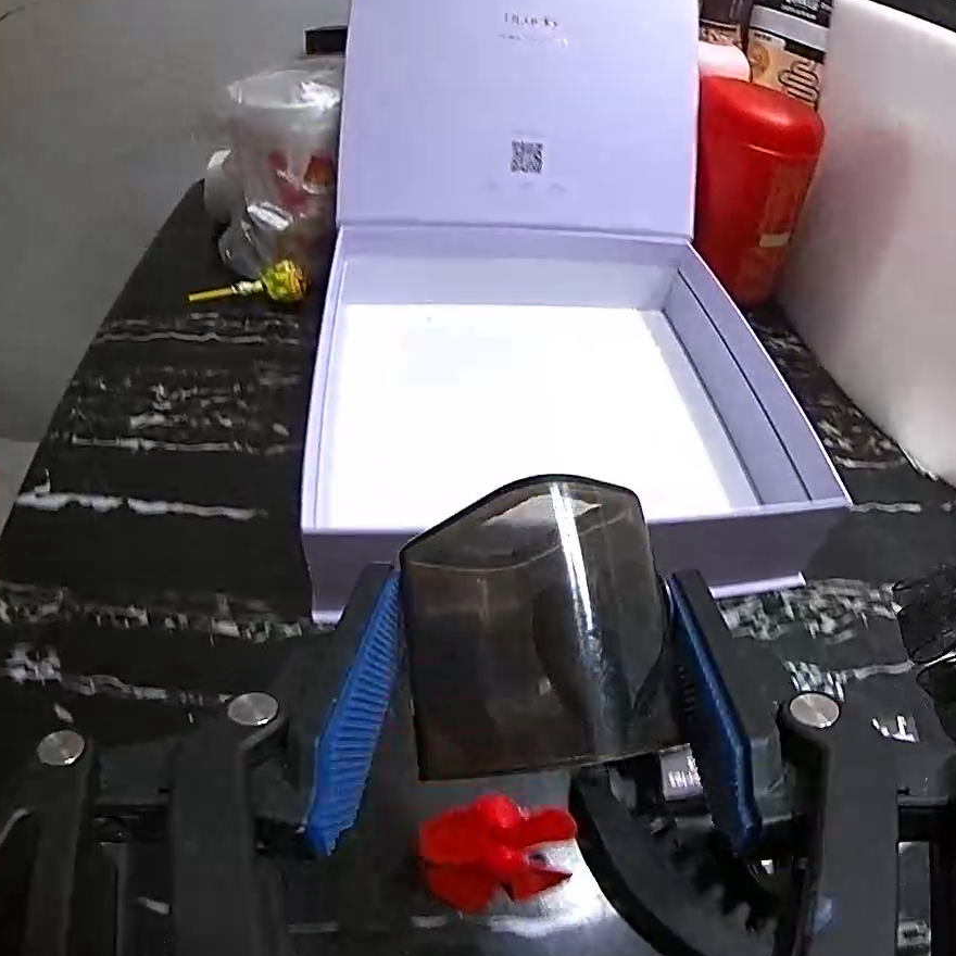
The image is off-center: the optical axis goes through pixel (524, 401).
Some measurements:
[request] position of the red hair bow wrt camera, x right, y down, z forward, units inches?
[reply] (-0.4, 5.3, 6.8)
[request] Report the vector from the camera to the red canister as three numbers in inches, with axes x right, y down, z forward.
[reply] (5.9, -5.5, 16.0)
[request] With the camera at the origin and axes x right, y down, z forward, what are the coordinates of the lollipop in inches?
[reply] (-6.4, -3.1, 15.6)
